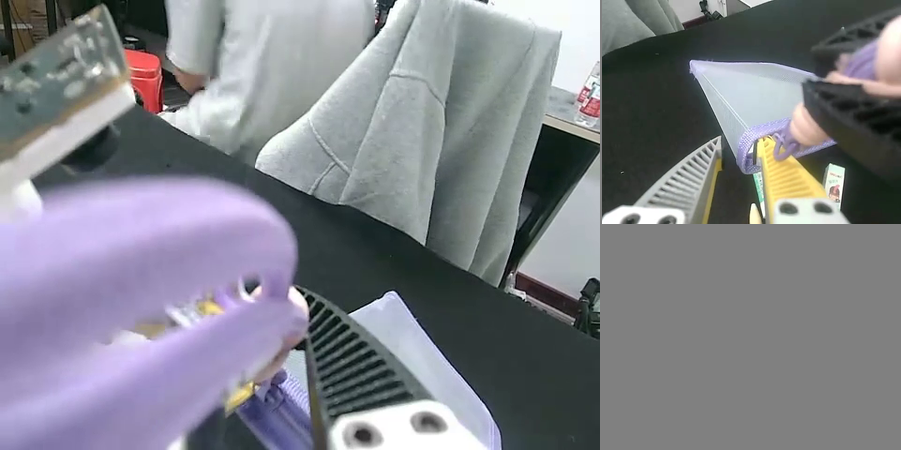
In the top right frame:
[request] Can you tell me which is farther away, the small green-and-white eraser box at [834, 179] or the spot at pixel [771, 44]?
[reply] The spot at pixel [771, 44]
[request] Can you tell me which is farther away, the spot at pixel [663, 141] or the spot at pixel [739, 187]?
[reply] The spot at pixel [663, 141]
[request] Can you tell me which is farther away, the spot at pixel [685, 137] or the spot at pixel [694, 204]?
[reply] The spot at pixel [685, 137]
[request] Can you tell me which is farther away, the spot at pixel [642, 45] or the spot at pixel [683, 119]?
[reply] The spot at pixel [642, 45]
